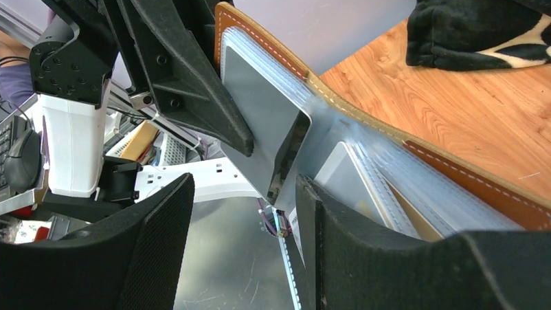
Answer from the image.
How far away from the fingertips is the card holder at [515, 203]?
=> About 4.1 in straight-line.
